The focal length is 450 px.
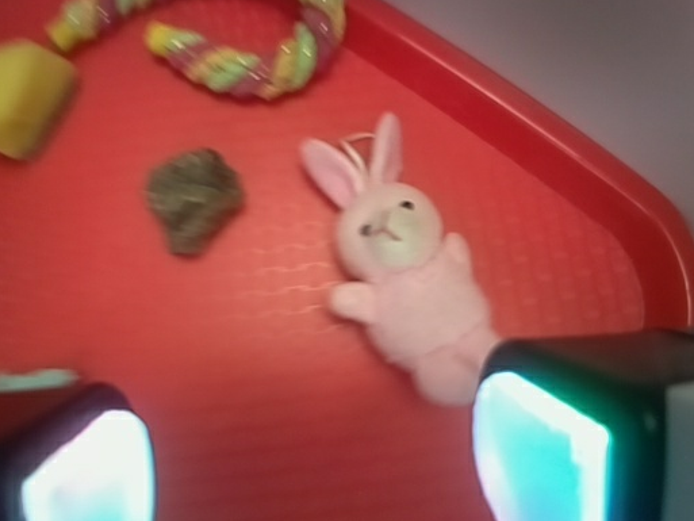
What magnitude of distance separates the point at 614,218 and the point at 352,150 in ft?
0.364

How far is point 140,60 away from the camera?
0.185 metres

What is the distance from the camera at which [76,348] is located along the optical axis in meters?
0.161

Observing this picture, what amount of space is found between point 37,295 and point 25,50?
0.312 ft

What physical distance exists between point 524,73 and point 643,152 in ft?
0.179

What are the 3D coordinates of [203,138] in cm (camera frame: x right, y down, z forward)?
(-5.9, -5.0, 18.0)

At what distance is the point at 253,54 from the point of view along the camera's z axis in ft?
0.569

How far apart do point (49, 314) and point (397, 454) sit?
14.3cm

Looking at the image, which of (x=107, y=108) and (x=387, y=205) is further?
(x=107, y=108)

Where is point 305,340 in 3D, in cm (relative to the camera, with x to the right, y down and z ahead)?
(-1.6, 3.0, 16.9)

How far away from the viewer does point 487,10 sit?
0.163 meters

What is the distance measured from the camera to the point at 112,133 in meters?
0.178

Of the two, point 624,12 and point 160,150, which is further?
point 160,150

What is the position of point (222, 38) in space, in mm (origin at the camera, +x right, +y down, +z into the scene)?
(-55, -98, 190)

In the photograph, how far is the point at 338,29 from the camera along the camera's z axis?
0.175 meters

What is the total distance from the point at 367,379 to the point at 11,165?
0.172 meters

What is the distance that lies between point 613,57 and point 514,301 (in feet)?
0.306

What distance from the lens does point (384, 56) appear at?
0.188 meters

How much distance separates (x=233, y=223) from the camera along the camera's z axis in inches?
6.85

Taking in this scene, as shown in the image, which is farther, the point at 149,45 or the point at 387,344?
the point at 149,45

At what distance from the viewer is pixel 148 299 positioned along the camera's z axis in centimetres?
16.7
